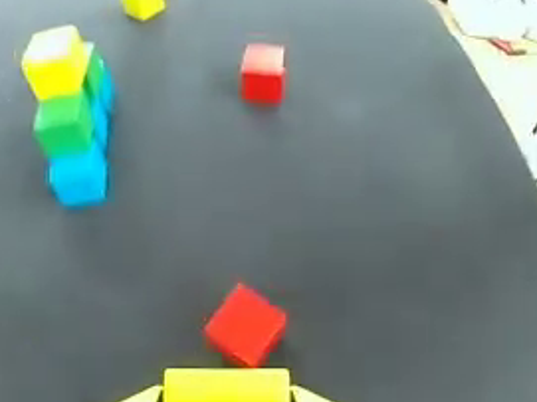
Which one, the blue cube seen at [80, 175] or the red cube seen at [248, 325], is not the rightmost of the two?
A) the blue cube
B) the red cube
A) the blue cube

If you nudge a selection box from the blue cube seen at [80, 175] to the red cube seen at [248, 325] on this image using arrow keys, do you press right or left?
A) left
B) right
B) right

